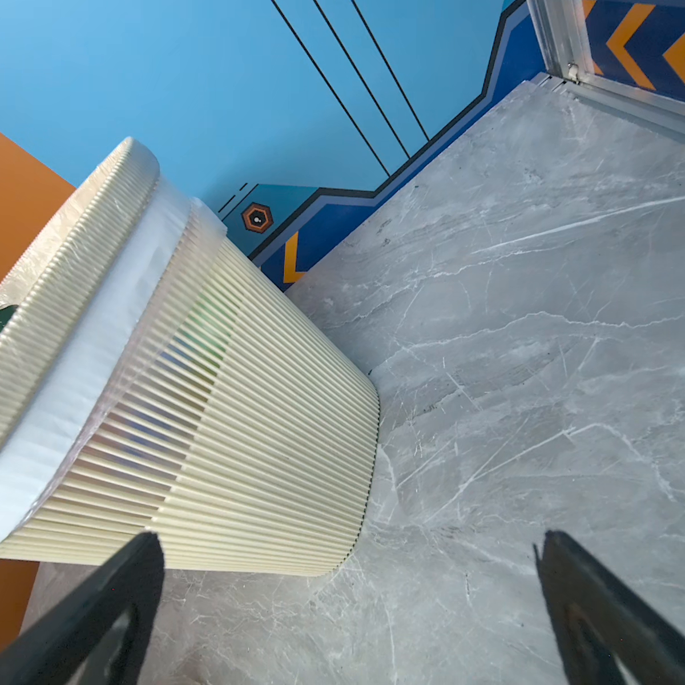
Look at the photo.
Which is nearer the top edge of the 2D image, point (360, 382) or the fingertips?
Point (360, 382).

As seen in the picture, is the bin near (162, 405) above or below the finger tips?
Above.

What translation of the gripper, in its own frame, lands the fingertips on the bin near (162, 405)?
Left: 10.0 cm, down: 4.1 cm and forward: 11.1 cm.

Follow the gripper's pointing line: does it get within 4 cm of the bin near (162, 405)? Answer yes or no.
No.

